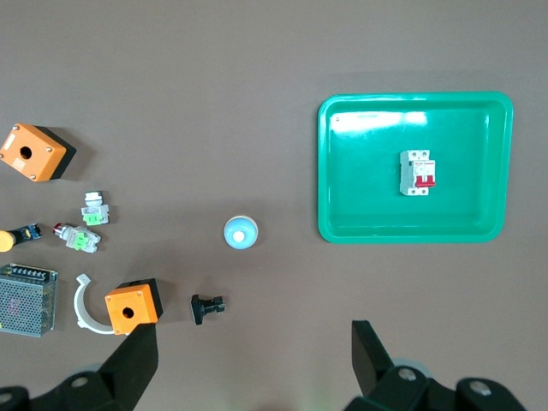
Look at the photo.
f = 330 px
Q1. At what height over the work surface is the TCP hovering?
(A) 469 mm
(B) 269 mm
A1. (A)

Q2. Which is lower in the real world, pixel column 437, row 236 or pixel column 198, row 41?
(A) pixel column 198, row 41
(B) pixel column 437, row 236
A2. (A)

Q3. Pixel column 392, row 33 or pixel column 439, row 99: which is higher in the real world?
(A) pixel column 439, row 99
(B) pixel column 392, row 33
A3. (A)

